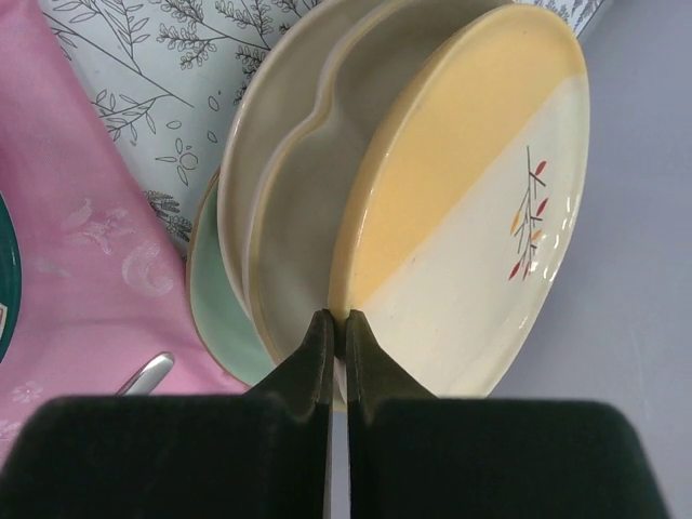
Prompt: I want to know how far pixel (28, 294) is from the camera.
Response: approximately 17.8cm

Prompt: How far off is pixel (595, 367) from whoever took this picture?
Response: approximately 27.1cm

Prompt: Find the real distance, not the image one, between pixel (213, 277) and pixel (543, 185).
Response: approximately 18.2cm

Prompt: please estimate depth for pixel (213, 277)
Response: approximately 20.9cm

Prompt: depth of pixel (408, 102)
Response: approximately 13.3cm

Prompt: Depth of pixel (543, 185) from the viewer?
Response: approximately 23.2cm

Prompt: What is the depth value of pixel (231, 348)?
Response: approximately 23.3cm

Prompt: distance from camera to pixel (435, 222)?
Response: approximately 17.3cm

